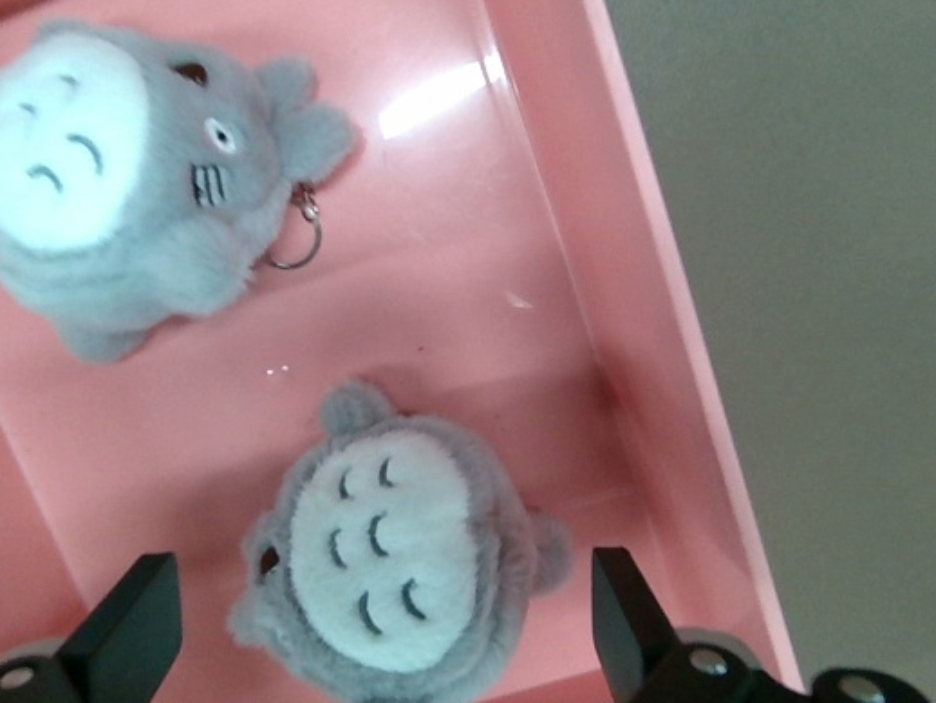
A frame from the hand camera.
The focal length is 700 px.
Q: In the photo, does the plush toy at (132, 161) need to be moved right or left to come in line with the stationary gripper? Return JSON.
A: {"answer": "right"}
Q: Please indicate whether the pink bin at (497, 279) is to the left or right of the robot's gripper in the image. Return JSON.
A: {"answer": "right"}
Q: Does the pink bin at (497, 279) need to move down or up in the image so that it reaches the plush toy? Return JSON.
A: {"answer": "up"}
